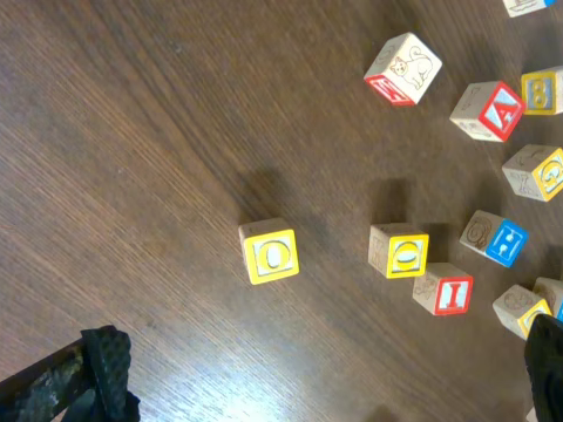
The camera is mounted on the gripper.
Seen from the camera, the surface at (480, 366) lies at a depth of 335 mm.
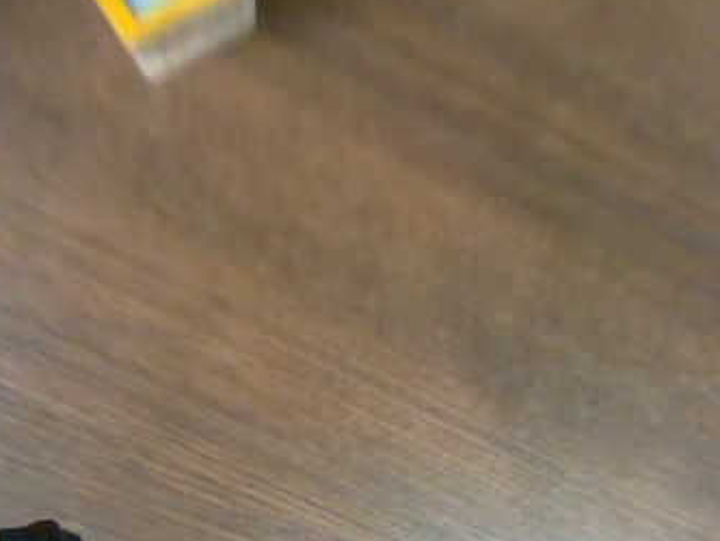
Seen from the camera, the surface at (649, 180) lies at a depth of 196 mm.
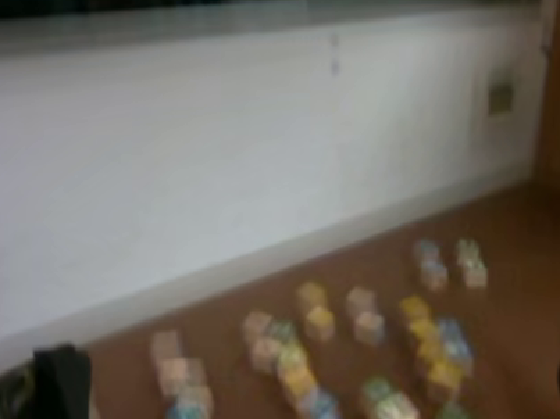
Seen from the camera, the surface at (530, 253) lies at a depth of 753 mm.
